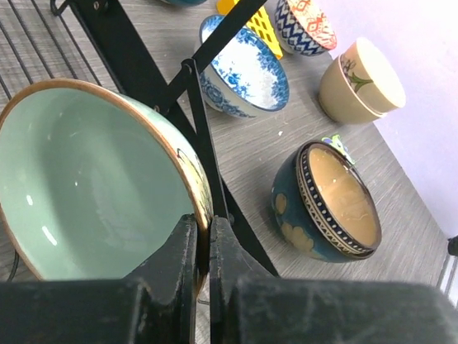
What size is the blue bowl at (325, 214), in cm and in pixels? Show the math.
Real span ≈ 10.8 cm
Edges: (290, 155), (354, 260)
Apparent span = sqrt((354 - 290)^2 + (260 - 155)^2) = 123 px
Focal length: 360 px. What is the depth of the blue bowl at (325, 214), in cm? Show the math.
Distance from the camera = focal length * real span / apparent span = 360 * 10.8 / 123 = 31.6 cm
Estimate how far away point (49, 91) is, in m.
0.15
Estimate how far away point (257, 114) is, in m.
0.35
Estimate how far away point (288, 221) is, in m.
0.32
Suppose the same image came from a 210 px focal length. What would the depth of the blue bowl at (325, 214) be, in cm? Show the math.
Distance from the camera = focal length * real span / apparent span = 210 * 10.8 / 123 = 18.4 cm
